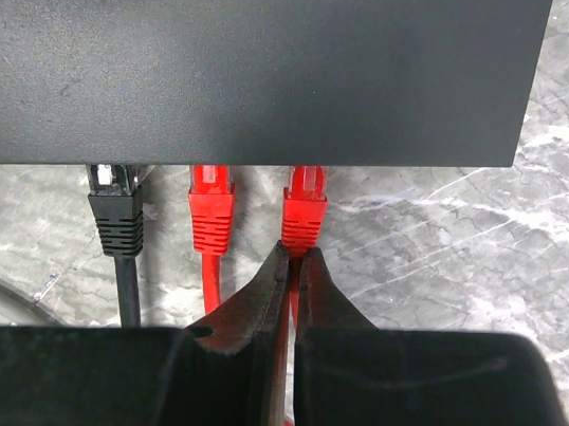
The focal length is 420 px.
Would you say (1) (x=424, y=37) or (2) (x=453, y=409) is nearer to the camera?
(2) (x=453, y=409)

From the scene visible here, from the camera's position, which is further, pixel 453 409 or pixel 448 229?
pixel 448 229

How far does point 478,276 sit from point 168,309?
12.2cm

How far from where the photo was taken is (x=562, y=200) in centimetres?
14.8

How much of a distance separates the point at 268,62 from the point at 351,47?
0.021 meters

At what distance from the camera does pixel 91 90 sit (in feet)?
0.330

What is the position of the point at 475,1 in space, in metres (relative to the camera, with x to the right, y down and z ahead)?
(0.046, -0.051, 0.096)

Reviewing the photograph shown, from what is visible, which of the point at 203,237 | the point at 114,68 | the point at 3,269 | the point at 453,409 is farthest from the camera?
the point at 3,269

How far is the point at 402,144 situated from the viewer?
11.1 centimetres

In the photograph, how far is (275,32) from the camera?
3.82 inches

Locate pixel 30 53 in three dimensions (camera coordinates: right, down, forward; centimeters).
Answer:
(-5.8, -3.6, 9.7)

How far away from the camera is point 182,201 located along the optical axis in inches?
5.65

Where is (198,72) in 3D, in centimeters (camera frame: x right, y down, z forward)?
(-2.1, -3.4, 10.0)

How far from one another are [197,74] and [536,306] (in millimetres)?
162

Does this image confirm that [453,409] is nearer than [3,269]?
Yes

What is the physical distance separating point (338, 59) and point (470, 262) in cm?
10.1

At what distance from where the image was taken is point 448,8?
0.096 metres

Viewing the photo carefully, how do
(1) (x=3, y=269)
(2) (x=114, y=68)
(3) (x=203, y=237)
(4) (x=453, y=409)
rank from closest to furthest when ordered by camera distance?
(4) (x=453, y=409) → (2) (x=114, y=68) → (3) (x=203, y=237) → (1) (x=3, y=269)

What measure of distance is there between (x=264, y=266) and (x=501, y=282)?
10.4cm

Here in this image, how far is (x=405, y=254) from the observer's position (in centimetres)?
15.6

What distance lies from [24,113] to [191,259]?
0.235 ft

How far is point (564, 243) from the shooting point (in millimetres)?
156

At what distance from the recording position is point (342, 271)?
6.22 inches
